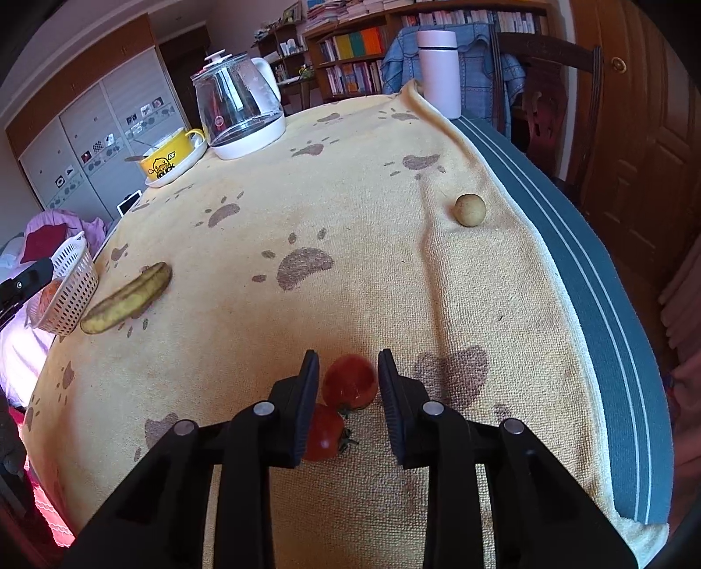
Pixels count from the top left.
Operator: Is pixel (388, 256) farther from the camera than pixel (313, 95), or is it the other way around?
Robot: Pixel (313, 95)
Operator: For this photo, is pixel (253, 420) or pixel (440, 321) closer to the camera?
Robot: Pixel (253, 420)
Operator: Give me the depth of pixel (341, 510).
Robot: 91 millimetres
Operator: How far is pixel (469, 174) from where the picture was taken?
Robot: 234 millimetres
Operator: What's the depth of pixel (182, 304) in this frame?
Robot: 205 millimetres
